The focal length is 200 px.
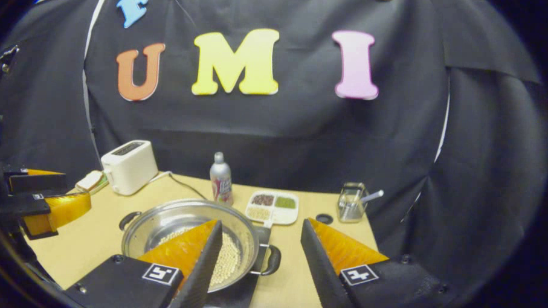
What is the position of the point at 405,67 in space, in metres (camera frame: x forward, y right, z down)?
(0.580, 0.546, -0.385)

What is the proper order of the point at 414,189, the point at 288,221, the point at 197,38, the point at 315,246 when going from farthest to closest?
the point at 414,189 > the point at 197,38 > the point at 288,221 > the point at 315,246

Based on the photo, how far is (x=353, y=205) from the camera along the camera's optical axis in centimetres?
49.5

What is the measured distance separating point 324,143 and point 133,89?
932mm

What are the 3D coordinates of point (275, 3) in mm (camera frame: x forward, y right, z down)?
(580, 22, -708)

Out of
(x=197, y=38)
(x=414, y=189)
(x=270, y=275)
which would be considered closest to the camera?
(x=270, y=275)

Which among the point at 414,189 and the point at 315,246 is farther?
the point at 414,189

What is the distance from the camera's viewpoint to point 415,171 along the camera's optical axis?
71.2 cm

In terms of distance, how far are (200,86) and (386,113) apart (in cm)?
76.5

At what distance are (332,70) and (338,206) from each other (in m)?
0.545

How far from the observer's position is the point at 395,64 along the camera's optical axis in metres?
0.586

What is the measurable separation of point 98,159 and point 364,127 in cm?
143.9

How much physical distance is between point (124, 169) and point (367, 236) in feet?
2.648

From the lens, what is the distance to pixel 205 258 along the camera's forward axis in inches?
3.62

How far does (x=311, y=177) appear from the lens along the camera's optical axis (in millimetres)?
792

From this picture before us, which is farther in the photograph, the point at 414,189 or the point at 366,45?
the point at 414,189

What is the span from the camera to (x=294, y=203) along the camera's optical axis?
59.6cm

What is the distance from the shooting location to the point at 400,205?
2.549 feet

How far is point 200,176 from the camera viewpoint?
2.813ft

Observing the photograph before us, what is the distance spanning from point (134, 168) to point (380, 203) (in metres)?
1.053

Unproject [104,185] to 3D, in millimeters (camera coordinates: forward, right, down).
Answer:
(584, -718, 165)

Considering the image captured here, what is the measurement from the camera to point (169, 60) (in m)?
0.685
